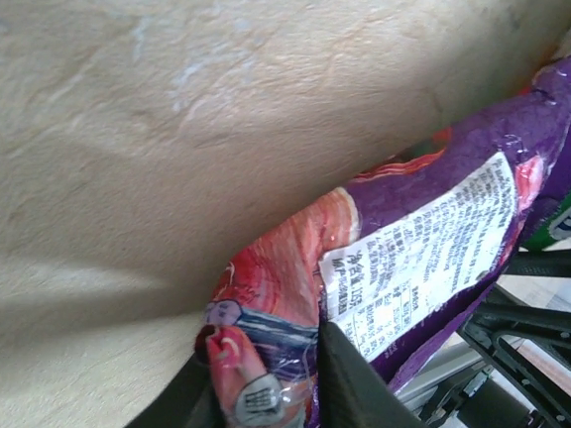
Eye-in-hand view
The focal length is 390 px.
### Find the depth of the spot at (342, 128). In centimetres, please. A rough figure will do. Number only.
10

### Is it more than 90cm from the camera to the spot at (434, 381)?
no

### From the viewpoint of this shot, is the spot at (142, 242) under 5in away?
yes

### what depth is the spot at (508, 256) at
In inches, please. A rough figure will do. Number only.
5

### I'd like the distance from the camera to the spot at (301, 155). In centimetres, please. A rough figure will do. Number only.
10

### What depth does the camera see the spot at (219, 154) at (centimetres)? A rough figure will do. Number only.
8

